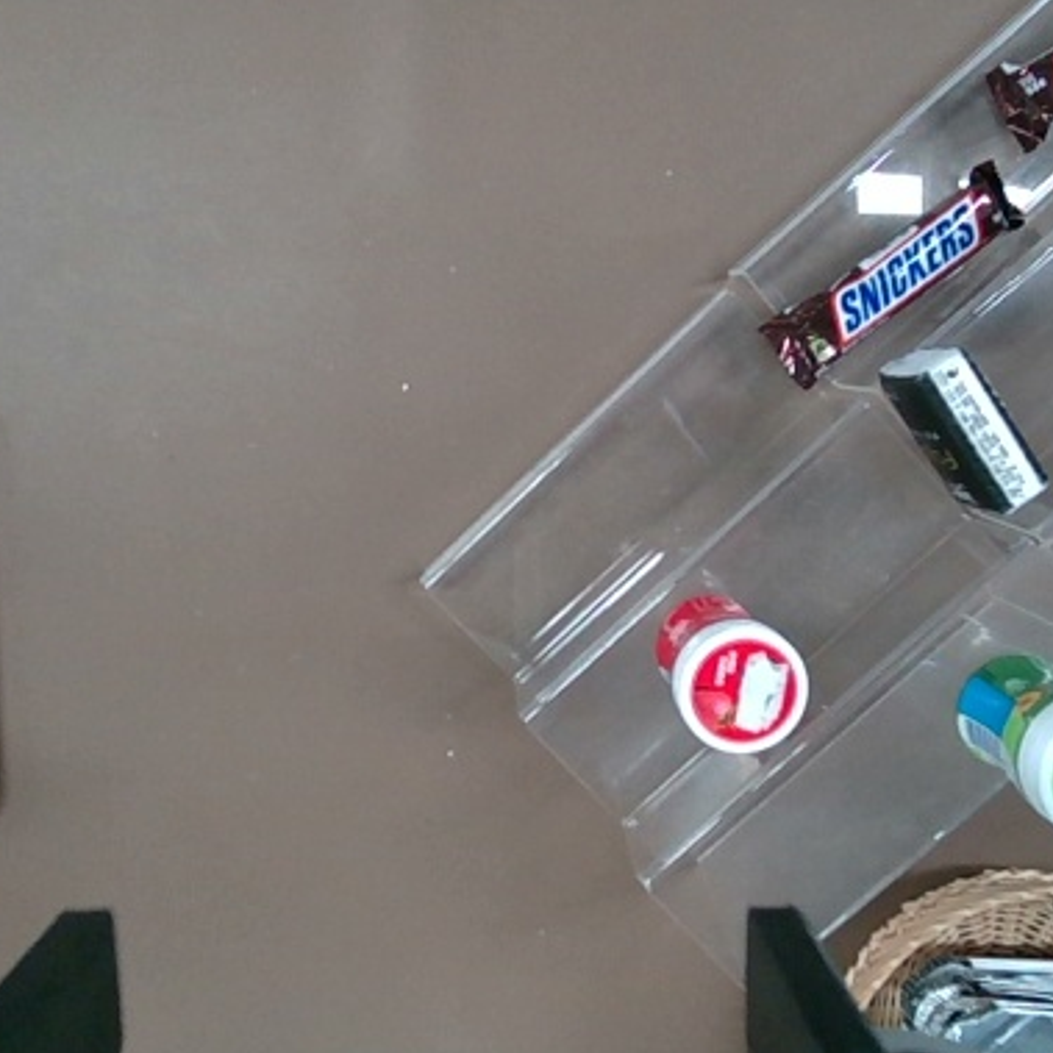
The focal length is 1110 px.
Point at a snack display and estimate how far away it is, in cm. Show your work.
Location: (937, 437)
Edge pixels: (914, 353), (1015, 510)
Apparent span = √((1015 - 914)² + (510 - 353)²) = 187 px
Real span ≈ 7.7 cm
Distance = focal length × real span / apparent span = 1110 × 7.7 / 187 = 45.7 cm
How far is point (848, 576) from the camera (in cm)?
60.8
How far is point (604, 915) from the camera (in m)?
0.641
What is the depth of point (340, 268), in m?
0.592
